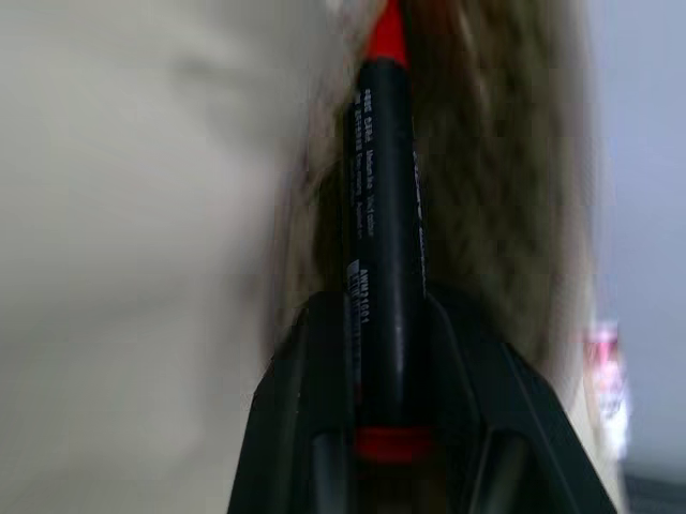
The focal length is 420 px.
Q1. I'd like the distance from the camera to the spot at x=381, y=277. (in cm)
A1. The spot at x=381, y=277 sits about 9.5 centimeters away.

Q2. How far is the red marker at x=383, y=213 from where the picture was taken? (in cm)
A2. I'd say 10.3 centimeters.

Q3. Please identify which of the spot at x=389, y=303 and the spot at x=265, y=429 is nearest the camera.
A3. Going with the spot at x=265, y=429.

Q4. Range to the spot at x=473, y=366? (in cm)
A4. The depth is 6.7 centimeters.

